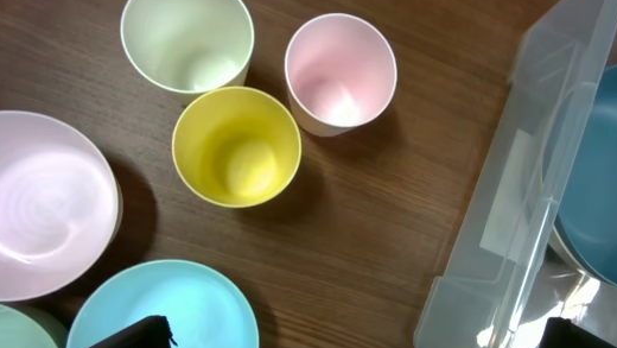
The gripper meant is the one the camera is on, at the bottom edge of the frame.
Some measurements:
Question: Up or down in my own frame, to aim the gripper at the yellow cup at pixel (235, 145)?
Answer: Down.

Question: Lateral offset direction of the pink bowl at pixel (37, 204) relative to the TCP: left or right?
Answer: Left.

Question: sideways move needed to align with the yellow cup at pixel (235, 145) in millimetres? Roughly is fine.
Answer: 100 millimetres left.

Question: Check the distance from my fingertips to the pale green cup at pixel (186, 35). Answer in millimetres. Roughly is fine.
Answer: 283 millimetres.

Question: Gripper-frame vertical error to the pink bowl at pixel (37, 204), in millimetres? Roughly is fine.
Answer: 55 millimetres down.

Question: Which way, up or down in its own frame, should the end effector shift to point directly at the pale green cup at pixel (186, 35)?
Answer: Up.

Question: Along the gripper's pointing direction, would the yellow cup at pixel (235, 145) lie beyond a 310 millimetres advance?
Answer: No.

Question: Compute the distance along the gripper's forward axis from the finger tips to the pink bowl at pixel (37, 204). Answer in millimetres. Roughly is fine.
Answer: 178 millimetres.

